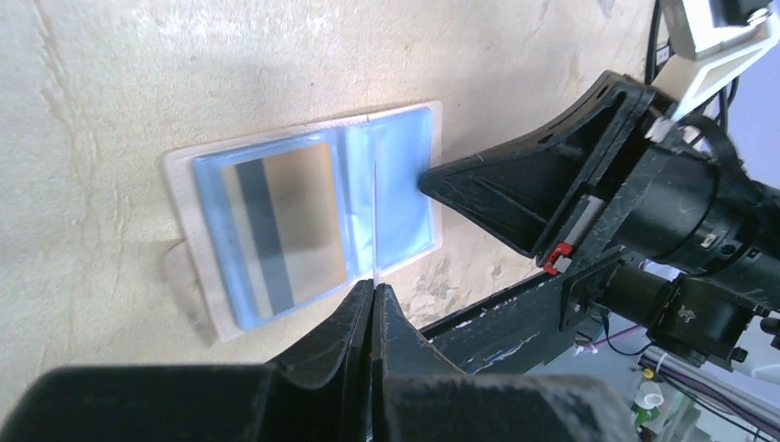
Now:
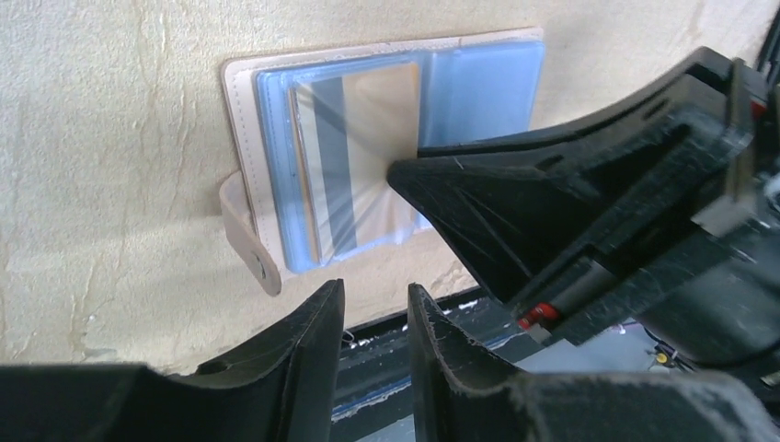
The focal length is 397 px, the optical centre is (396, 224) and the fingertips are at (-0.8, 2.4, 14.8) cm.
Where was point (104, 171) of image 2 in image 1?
[49, 265]
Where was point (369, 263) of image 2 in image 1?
[314, 316]
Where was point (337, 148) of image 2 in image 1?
[264, 216]
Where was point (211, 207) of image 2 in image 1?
[153, 283]
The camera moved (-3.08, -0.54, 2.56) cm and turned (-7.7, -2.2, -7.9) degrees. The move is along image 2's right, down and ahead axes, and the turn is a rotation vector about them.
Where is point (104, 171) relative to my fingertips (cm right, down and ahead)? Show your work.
Same point in image 1: (49, 265)
Lens distortion: small
Without the rotation = (49, 265) rotated by (7.7, 2.2, 7.9) degrees = (75, 166)
Shift in x = 75 - 104 = -29 px
Pixels from centre = 75 - 396 = -321 px
Depth = (focal length * move right - pixels from centre * move ahead) / shift = (397 * (-3.08) - (-321) * 2.56) / (-29) = (-1222.76 - (-821.76)) / (-29) = -401 / (-29) = 13.8 cm
Right of the camera = (x - centre x) * depth / focal length = (104 - 396) * 13.8 / 397 = -10.2 cm
Down from the camera = (y - centre y) * depth / focal length = (171 - 224) * 13.8 / 397 = -1.8 cm
Offset = (right, down, depth) - fingertips = (-10.2, -1.8, 13.8) - (-0.8, 2.4, 14.8) = (-9.4, -4.2, -1.0) cm
Is that point where the fingertips would close? no
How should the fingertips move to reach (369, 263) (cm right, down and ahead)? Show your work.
Same point in image 1: (314, 316)
Lens distortion: small
Without the rotation = (314, 316) rotated by (7.7, 2.2, 7.9) degrees = (323, 250)
Shift in x = 323 - 369 = -46 px
Pixels from centre = 323 - 396 = -73 px
Depth = (focal length * move right - pixels from centre * move ahead) / shift = (397 * (-3.08) - (-73) * 2.56) / (-46) = (-1222.76 - (-186.88)) / (-46) = -1035.88 / (-46) = 22.5 cm
Right of the camera = (x - centre x) * depth / focal length = (369 - 396) * 22.5 / 397 = -1.5 cm
Down from the camera = (y - centre y) * depth / focal length = (263 - 224) * 22.5 / 397 = 2.2 cm
Offset = (right, down, depth) - fingertips = (-1.5, 2.2, 22.5) - (-0.8, 2.4, 14.8) = (-0.7, -0.2, 7.7) cm
Is that point where the fingertips would close? no
